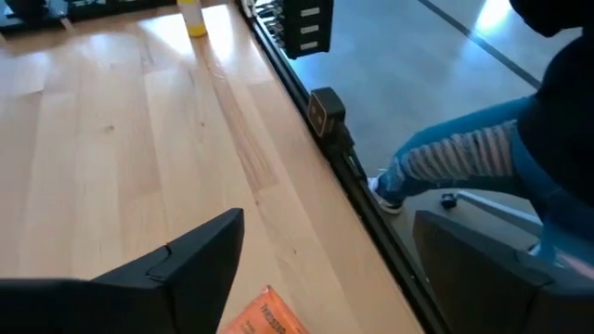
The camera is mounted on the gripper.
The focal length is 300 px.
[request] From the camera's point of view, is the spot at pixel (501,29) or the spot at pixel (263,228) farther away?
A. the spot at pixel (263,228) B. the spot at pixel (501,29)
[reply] B
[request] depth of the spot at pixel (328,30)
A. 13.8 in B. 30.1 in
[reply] B
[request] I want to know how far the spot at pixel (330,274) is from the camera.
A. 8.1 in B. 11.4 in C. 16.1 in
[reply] B
